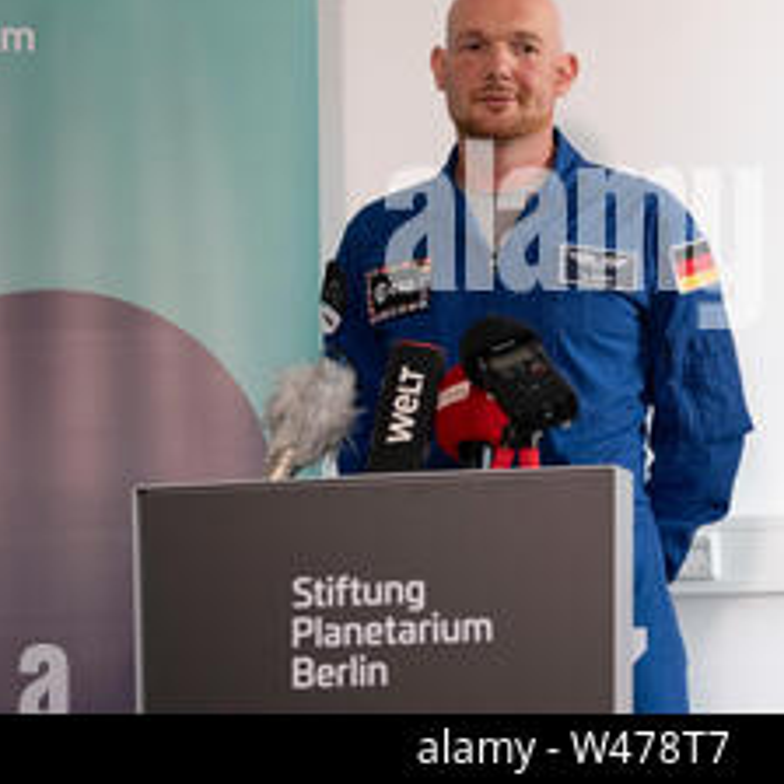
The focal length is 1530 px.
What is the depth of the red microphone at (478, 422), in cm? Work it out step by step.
Opposite edges: (459, 365), (459, 465)
Actual size across the line of sight ≈ 11.2 cm
Size in the image = 465 − 365 = 100 px
Depth = focal length × actual size ÷ size in the image = 1530 × 11.2 ÷ 100 = 171.4 cm
